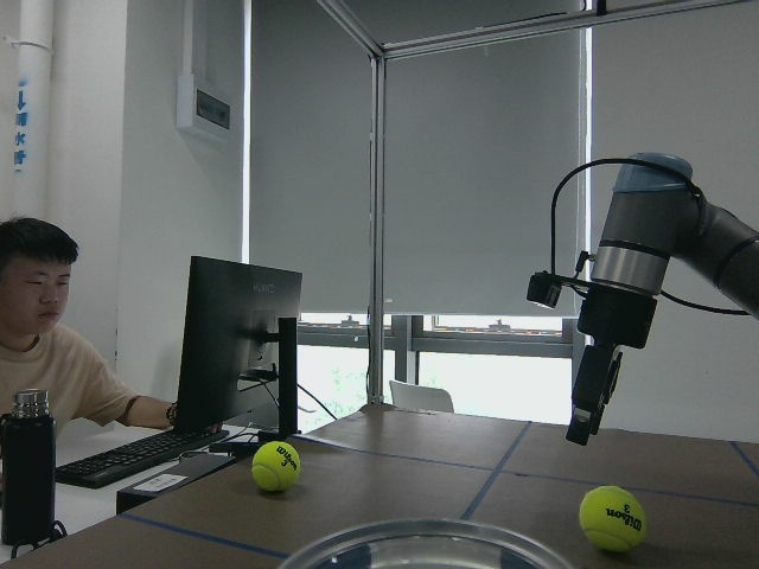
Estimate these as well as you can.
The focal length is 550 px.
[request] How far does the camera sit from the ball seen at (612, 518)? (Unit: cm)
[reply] 59 centimetres
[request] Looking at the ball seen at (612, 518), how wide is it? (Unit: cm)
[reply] 7 centimetres
